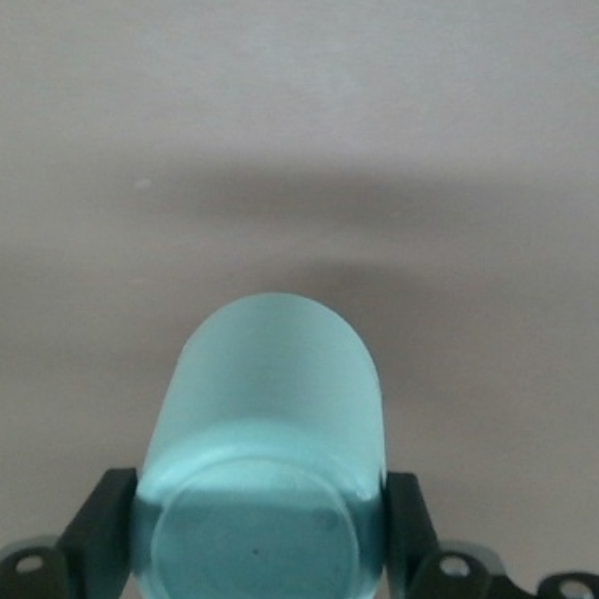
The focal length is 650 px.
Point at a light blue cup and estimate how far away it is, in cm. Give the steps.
Location: (257, 512)
Endpoints: (141, 478), (383, 478)
Span in pixels = 383 − 141 = 242 px
Actual span ≈ 5.3 cm
Distance = focal length × actual span ÷ span in pixels = 650 × 5.3 ÷ 242 = 14.2 cm
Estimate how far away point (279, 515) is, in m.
0.139
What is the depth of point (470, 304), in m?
0.373
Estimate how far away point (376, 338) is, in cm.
37.9
